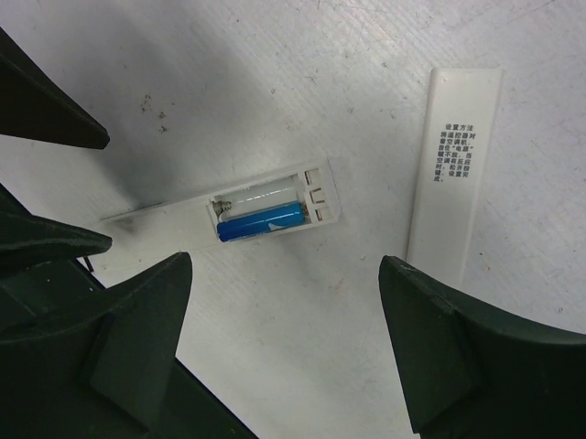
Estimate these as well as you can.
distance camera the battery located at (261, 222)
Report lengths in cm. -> It's roughly 17.8 cm from the lens.
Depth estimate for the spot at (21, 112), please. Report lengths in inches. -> Maybe 6.2 in.
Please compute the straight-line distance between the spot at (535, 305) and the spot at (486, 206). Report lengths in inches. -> Estimated: 2.4 in.
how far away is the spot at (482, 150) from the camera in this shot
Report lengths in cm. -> It's 16.4 cm away.
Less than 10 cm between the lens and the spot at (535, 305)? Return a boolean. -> False
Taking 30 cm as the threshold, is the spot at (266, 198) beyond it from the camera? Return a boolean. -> False
